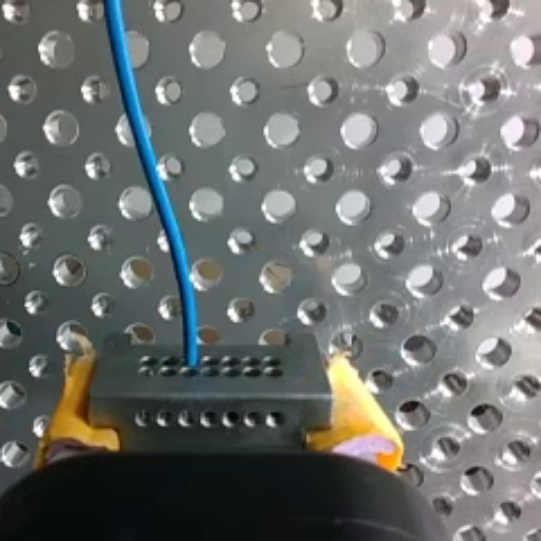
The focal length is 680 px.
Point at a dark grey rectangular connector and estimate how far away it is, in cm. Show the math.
Pixel: (244, 402)
Opposite edges: (90, 395), (329, 392)
Span in the image = sqrt((329 - 90)^2 + (395 - 392)^2) = 239 px
Real span: about 4.4 cm
Distance from the camera = focal length * real span / span in the image = 680 * 4.4 / 239 = 12.5 cm
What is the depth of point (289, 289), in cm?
19.2
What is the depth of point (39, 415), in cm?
21.0
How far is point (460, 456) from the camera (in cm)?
20.0
